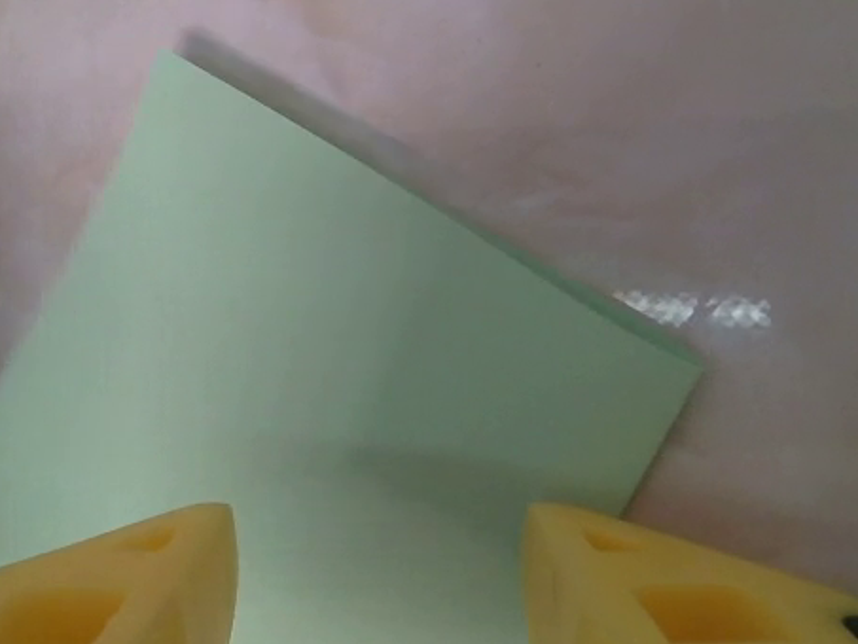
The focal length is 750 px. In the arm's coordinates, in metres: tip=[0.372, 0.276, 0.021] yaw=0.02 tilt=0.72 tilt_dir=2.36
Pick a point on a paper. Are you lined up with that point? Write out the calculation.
Paper: pixel (319, 345)
Where the gripper would land if lowered vertically: (419, 518)
Error right in the image ≈ -0.017 m
Error up in the image ≈ 0.023 m
Image right, in the arm's axes = (cos(yaw), sin(yaw)) = (cos(0.02), sin(0.02)) = (1.000, 0.020)
Image up, in the arm's axes = (-sin(yaw), cos(yaw)) = (-0.020, 1.000)
Move = error right × image right + error up × image up = -0.017 × (1.000, 0.020) + 0.023 × (-0.020, 1.000) = (-0.017, 0.023) m
New position = tip + move = (0.372, 0.276) + (-0.017, 0.023) = (0.355, 0.299) m
Length of the move = √((-0.017)² + 0.023²) = 0.029 m
Lined up (within 0.02 m)? 0.029 ≥ 0.02, so no
